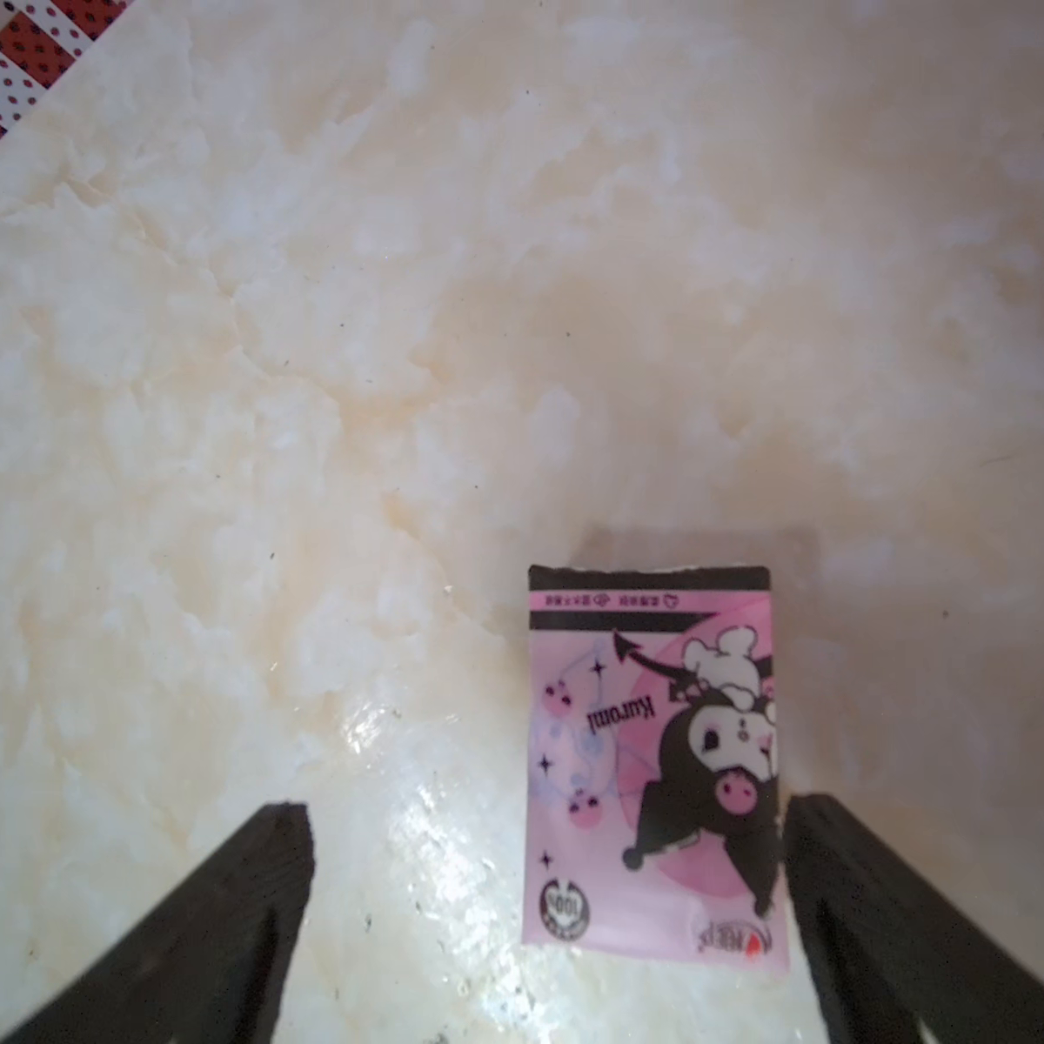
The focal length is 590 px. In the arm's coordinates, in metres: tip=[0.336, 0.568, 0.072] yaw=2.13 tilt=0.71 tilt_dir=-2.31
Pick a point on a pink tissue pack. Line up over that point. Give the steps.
Pink tissue pack: at (649, 767)
Spot straight below the gripper: (569, 809)
Offset right in the picture ~ 0.017 m
Offset up in the picture ~ 0.008 m
Picture right, in the arm's axes = (cos(yaw), sin(yaw)) = (cos(2.13), sin(2.13)) = (-0.531, 0.848)
Picture up, in the arm's axes = (-sin(yaw), cos(yaw)) = (-0.848, -0.531)
Move = offset right * picture right + offset up * picture up = 0.017 * (-0.531, 0.848) + 0.008 * (-0.848, -0.531) = (-0.016, 0.010) m
New position = tip + move = (0.336, 0.568) + (-0.016, 0.010) = (0.320, 0.578) m
Length of the move = sqrt((-0.016)**2 + 0.010**2) = 0.019 m
Lined up before the move (within 0.02 m)? 0.019 < 0.02, so yes
